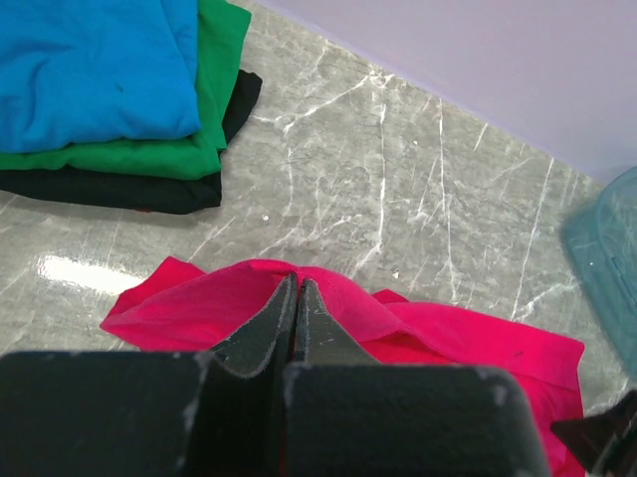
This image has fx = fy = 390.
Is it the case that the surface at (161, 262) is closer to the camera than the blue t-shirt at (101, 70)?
no
